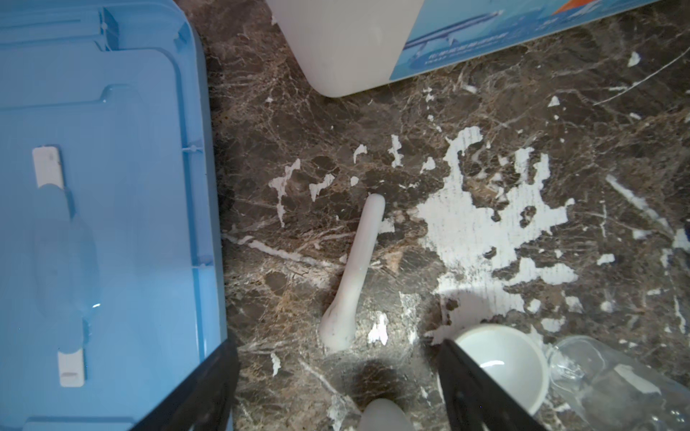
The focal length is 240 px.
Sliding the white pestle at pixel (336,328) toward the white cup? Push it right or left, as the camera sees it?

right

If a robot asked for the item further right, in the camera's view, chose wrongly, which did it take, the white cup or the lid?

the lid

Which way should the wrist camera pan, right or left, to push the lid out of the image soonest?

right

